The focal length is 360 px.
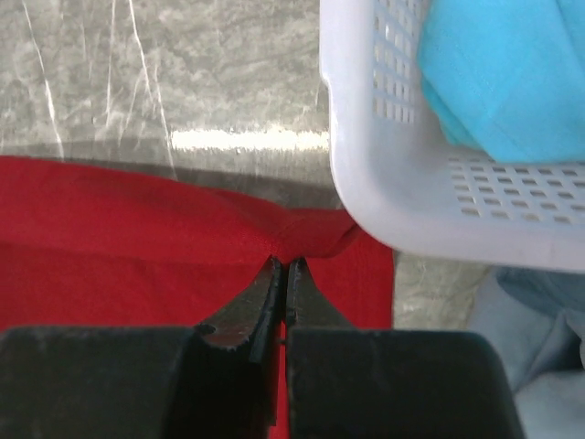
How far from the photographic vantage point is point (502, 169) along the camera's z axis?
6.95 inches

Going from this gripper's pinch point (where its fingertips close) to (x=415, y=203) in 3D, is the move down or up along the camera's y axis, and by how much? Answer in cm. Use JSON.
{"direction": "up", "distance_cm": 2.4}

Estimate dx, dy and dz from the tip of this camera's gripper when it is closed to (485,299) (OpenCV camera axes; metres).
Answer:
(0.107, 0.026, 0.045)

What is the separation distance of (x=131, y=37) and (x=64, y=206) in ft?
0.457

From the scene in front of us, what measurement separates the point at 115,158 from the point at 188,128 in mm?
73

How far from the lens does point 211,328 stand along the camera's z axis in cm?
7.3

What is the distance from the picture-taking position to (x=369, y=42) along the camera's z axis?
0.130 metres

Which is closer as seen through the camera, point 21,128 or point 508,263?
point 508,263

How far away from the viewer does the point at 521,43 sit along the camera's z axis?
155 mm

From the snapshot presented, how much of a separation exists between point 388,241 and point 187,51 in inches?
8.14

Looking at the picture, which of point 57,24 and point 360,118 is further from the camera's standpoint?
point 57,24

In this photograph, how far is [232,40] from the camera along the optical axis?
24.3 centimetres

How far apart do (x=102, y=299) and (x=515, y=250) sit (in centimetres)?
32.6

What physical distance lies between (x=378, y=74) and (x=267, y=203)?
12.6cm

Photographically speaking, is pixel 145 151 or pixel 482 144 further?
pixel 145 151

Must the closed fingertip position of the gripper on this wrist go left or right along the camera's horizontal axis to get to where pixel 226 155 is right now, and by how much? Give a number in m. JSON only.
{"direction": "left", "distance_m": 0.048}

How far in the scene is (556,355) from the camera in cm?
17.3

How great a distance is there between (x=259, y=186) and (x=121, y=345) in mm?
228

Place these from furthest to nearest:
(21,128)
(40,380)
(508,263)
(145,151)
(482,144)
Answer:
(21,128), (145,151), (482,144), (508,263), (40,380)

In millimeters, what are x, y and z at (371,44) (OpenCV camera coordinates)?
(26, -64, 131)

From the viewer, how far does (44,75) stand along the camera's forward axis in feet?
0.960

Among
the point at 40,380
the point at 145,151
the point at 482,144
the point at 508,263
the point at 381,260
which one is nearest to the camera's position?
the point at 40,380

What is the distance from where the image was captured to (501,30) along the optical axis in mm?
157

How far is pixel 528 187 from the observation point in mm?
156

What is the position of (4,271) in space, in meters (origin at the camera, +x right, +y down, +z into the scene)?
(-0.287, 0.052, 0.345)

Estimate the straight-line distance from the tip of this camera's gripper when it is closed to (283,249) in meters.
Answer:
0.006

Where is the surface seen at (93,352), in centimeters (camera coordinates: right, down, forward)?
(-1.9, 1.2, 3.2)
